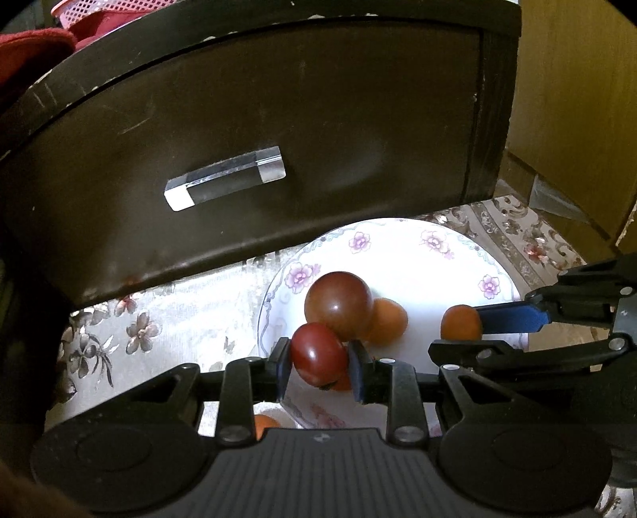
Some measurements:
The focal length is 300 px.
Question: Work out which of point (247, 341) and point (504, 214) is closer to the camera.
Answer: Point (247, 341)

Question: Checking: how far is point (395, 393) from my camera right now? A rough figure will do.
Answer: 3 inches

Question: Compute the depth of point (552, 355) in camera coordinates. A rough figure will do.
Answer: 3 inches

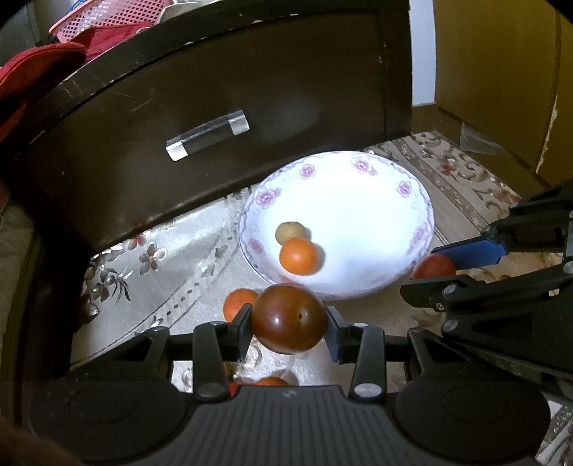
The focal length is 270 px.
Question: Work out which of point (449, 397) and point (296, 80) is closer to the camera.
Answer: Point (449, 397)

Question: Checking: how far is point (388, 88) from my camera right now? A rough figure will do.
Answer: 11 inches

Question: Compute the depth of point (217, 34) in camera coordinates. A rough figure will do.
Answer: 7 inches

